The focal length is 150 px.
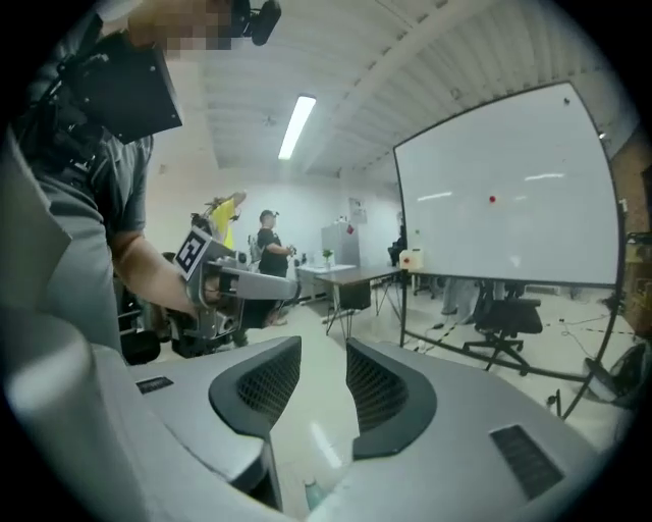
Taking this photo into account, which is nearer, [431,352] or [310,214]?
[431,352]

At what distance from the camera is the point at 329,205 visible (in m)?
4.344

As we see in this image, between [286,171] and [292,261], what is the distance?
2.431m

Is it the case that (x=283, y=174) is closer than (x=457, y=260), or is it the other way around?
(x=457, y=260)

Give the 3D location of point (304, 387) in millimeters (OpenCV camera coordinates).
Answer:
(-193, 1321, 1300)

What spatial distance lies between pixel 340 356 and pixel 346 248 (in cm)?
247.7

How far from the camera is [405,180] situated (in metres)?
1.122

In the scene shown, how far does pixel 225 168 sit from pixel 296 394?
4.568 metres

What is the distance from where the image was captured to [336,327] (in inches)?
100.59

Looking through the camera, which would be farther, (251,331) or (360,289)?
(360,289)

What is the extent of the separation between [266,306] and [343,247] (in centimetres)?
346.0

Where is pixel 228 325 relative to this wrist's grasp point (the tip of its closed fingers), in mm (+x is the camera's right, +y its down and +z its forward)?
(-161, 67, 132)

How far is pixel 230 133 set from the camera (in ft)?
7.566

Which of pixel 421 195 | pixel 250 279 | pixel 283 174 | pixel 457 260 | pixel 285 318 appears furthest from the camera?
pixel 283 174

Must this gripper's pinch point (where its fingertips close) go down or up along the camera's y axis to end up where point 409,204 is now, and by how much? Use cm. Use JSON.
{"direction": "up", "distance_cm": 49.5}

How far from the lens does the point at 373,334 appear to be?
2186mm

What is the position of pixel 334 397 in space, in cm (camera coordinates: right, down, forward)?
(10.9, 129.9, 115.9)

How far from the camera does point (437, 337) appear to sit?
1.748 m

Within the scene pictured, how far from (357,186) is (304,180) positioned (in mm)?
1747

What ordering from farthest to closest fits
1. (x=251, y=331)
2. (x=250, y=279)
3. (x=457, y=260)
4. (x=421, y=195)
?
(x=251, y=331) → (x=421, y=195) → (x=457, y=260) → (x=250, y=279)

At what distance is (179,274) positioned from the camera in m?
0.206

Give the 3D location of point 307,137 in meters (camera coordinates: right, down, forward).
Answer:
(-0.347, -2.654, 2.868)

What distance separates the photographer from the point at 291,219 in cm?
385.5

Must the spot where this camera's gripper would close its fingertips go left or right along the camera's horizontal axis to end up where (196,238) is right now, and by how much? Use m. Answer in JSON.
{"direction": "left", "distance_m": 0.214}

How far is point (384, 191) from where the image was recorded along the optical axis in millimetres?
5283

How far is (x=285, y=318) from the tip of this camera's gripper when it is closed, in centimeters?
331.8

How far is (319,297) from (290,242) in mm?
1673
